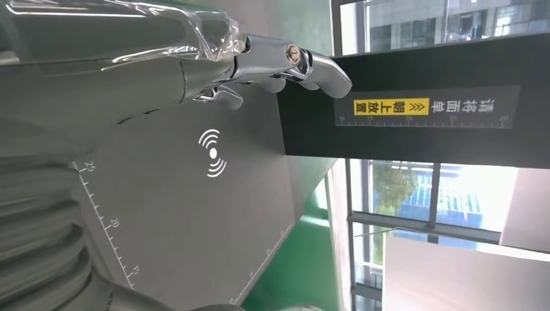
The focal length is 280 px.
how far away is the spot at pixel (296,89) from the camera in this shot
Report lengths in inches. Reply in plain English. The camera sees the spot at pixel (296,89) at a depth of 17.2 inches.
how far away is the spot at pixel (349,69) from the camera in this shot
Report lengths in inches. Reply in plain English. The camera sees the spot at pixel (349,69) at a depth of 15.3 inches.
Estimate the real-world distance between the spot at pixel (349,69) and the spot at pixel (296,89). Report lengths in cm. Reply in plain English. Measured point to point, the spot at pixel (349,69) and the spot at pixel (296,89) are 8.6 centimeters apart.
